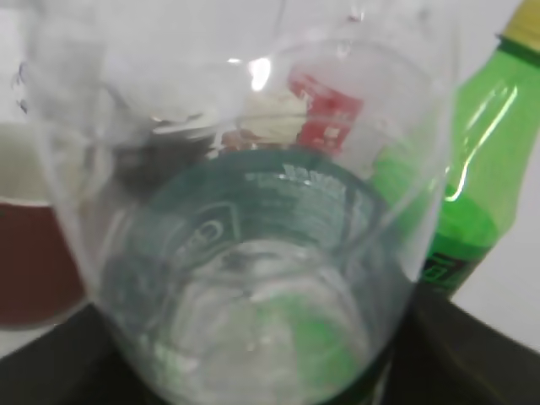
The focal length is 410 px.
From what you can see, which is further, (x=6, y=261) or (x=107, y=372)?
(x=6, y=261)

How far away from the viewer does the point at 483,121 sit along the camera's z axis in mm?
145

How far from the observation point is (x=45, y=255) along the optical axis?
199 millimetres

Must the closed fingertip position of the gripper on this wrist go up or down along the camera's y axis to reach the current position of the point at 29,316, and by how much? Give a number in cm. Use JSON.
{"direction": "down", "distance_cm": 4.0}

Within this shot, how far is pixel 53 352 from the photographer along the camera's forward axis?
0.070 meters

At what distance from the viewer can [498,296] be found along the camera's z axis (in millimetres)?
322

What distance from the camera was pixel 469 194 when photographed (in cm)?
14.8

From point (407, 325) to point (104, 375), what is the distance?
5.7 centimetres

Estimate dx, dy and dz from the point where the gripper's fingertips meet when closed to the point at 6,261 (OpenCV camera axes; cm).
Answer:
(-11.8, 0.8, 6.6)

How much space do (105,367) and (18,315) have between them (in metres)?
0.166

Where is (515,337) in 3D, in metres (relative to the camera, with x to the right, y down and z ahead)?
(0.185, 0.114, 0.315)

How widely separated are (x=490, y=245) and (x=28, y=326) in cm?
22.1

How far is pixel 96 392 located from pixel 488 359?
0.063m

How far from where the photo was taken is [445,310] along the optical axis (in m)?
0.082

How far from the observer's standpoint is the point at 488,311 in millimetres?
329

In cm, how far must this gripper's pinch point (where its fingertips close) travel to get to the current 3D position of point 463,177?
7.9

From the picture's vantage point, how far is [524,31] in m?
0.136

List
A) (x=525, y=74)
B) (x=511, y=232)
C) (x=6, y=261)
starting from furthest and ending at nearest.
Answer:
(x=511, y=232), (x=6, y=261), (x=525, y=74)

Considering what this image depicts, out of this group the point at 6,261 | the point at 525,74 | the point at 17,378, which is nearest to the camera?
the point at 17,378

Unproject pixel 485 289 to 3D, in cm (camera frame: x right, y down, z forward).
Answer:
(16.8, 8.1, 32.8)

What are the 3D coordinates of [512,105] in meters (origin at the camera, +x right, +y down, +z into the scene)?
(0.083, -0.028, 0.144)

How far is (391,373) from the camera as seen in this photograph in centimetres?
9.5

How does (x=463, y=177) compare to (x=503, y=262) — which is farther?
(x=503, y=262)

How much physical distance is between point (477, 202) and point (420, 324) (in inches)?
3.43

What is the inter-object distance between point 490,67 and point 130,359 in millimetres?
141

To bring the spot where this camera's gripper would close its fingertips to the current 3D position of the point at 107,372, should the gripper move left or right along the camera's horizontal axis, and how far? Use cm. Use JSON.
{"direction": "left", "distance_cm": 2.8}

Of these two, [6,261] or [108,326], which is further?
[6,261]
